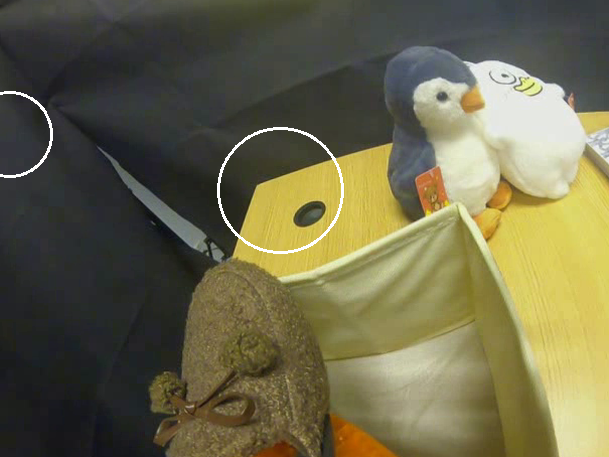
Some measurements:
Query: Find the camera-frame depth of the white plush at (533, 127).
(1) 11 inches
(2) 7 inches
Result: 1
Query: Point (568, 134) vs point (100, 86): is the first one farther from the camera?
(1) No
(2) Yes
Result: 1
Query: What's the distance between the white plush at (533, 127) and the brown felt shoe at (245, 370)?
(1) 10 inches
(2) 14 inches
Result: 2
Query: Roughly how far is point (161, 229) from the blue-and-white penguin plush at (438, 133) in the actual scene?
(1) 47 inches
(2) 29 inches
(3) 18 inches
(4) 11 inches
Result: 2
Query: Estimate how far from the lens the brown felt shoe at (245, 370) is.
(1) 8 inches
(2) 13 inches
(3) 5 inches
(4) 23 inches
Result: 3
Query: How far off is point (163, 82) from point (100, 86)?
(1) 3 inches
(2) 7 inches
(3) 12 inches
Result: 2
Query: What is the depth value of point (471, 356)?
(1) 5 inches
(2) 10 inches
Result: 2
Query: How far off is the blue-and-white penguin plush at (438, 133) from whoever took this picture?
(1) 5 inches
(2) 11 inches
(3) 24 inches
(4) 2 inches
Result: 2
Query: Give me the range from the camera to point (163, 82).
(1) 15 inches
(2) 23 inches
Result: 2
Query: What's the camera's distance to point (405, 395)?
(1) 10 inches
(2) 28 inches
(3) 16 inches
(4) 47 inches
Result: 1
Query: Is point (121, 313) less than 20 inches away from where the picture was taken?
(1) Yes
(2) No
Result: 2
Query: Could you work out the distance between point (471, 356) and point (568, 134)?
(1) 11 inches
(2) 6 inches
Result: 1
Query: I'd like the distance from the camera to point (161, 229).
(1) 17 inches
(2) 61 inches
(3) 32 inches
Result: 3
